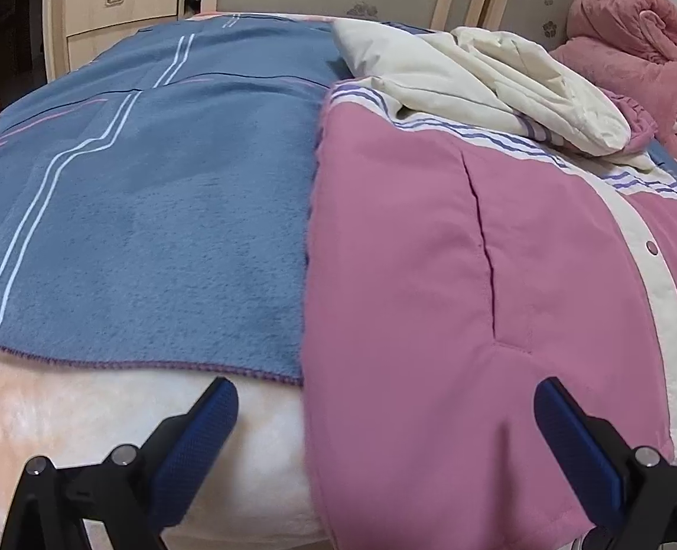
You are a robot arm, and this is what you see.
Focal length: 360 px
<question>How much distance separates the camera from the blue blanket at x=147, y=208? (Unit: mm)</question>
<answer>~163 millimetres</answer>
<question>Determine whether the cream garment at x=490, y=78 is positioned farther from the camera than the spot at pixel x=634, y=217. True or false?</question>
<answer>true</answer>
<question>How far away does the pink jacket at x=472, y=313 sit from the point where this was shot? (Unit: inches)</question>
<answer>~5.6 inches</answer>
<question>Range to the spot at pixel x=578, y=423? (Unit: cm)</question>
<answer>~7.5 centimetres</answer>
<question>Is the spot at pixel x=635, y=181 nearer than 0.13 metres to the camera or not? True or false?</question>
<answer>false</answer>
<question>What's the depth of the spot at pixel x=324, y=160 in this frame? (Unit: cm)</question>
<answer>~17.2 centimetres</answer>
